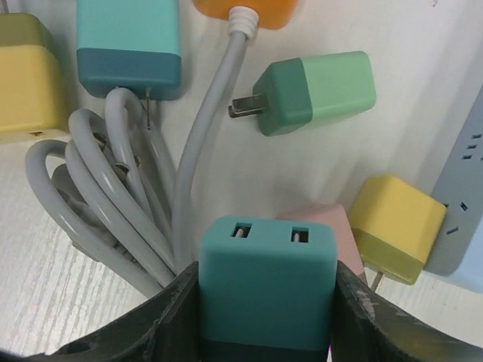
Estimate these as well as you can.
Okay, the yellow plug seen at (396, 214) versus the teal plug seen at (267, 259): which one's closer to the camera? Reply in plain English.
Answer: Depth-wise, of the yellow plug seen at (396, 214) and the teal plug seen at (267, 259), the nearer is the teal plug.
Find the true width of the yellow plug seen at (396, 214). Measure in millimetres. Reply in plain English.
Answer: To fit around the yellow plug seen at (396, 214), the fingers should spread 43mm.
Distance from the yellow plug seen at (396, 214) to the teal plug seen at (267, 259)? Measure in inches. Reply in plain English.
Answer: The yellow plug seen at (396, 214) lies at a distance from the teal plug seen at (267, 259) of about 4.0in.
